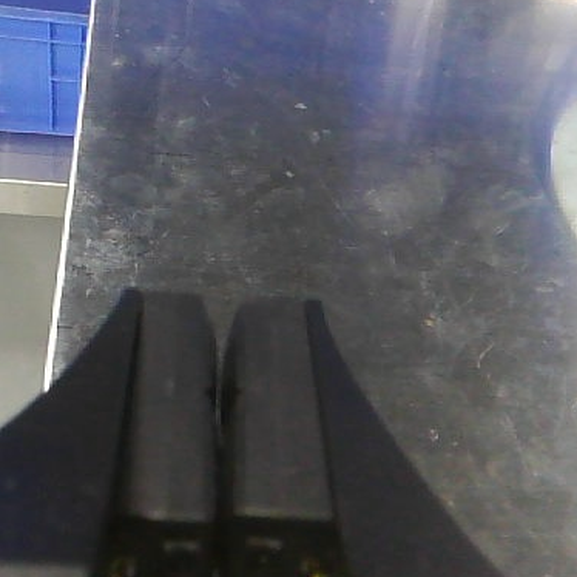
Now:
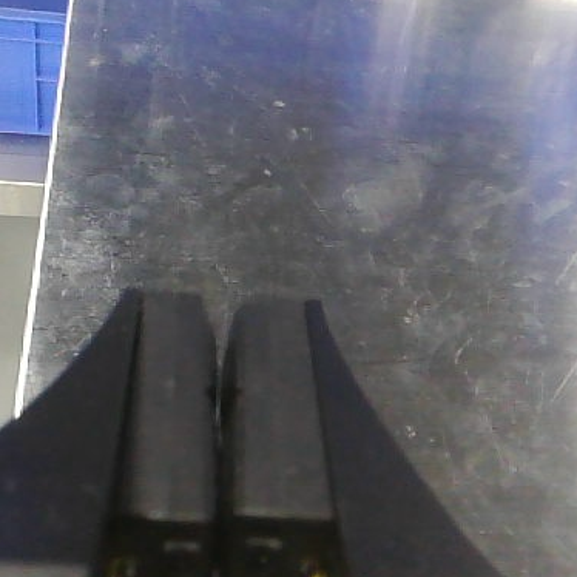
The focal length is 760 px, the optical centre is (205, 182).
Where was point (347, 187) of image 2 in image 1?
[369, 190]
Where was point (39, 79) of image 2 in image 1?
[54, 79]
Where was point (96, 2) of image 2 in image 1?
[117, 3]
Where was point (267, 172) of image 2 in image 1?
[289, 173]
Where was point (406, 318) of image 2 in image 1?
[428, 321]
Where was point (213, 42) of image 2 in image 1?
[234, 44]
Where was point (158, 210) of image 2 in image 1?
[180, 210]
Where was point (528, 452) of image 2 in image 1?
[551, 456]
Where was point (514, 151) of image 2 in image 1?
[535, 156]
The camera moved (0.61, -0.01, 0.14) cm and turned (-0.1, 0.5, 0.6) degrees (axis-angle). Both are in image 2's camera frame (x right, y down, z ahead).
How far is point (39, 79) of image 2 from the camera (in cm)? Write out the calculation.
Match in image 1: (54, 79)
Lens distortion: small
Corrected for the turn = (54, 79) rotated by (0.1, -0.5, -0.6) degrees = (46, 79)
Parallax in x = 46 - 39 = 7 px, too small to triangulate
Depth ≈ 75.0 cm
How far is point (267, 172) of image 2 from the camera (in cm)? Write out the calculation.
Match in image 1: (289, 173)
Lens distortion: small
Corrected for the turn = (289, 173) rotated by (0.1, -0.5, -0.6) degrees = (282, 171)
Parallax in x = 282 - 267 = 15 px
Pixels from centre = 282 - 205 = 77 px
Depth = (focal length * move right - pixels from centre * move ahead) / parallax = (760 * 0.61 - 77 * 0.14) / 15 = (463.6 - 10.78) / 15 = 452.82 / 15 = 30.2 cm
